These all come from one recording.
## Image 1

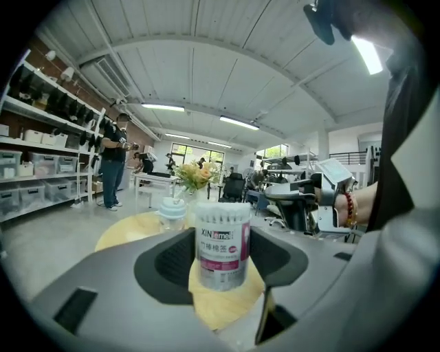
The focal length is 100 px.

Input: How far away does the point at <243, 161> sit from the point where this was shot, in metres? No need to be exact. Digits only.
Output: 5.4
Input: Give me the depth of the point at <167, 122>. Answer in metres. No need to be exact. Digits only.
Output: 3.8
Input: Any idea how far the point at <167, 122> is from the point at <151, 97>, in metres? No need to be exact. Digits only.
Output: 1.6
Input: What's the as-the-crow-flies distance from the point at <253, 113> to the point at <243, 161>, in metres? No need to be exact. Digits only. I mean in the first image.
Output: 2.9
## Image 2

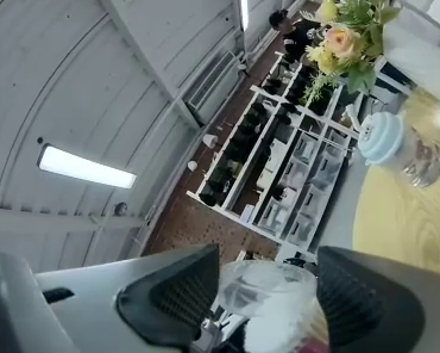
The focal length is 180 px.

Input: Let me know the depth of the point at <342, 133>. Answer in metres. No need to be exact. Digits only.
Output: 2.3
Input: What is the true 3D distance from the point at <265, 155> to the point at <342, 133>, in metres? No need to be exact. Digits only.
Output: 1.3
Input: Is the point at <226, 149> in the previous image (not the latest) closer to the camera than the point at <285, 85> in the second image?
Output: no
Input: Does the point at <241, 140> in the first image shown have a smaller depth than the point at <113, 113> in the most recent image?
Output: no
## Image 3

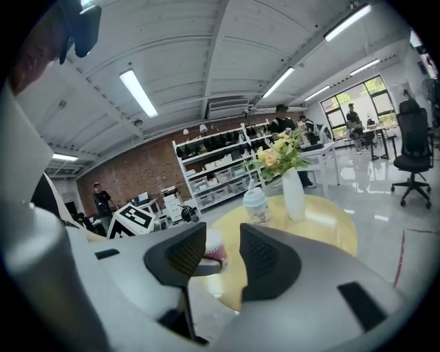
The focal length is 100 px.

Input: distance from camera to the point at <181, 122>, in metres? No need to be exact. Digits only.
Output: 3.0
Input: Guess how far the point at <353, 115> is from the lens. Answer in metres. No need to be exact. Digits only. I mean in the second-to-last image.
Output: 0.2
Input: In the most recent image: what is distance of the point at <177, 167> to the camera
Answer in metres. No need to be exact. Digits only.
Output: 3.0
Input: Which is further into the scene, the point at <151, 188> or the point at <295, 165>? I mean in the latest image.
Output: point at <151, 188>
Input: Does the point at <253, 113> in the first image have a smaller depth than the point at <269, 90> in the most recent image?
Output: no
